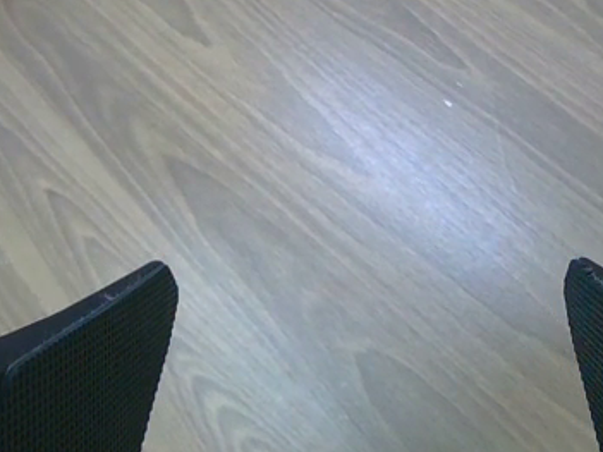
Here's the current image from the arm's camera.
the point at (361,191) distance to camera = 34 cm
straight-line distance the point at (79,435) to the point at (249,234) = 25 cm
range to the point at (79,435) = 11 cm
range to the point at (249,234) = 36 cm
the point at (560,43) range from camera = 31 cm
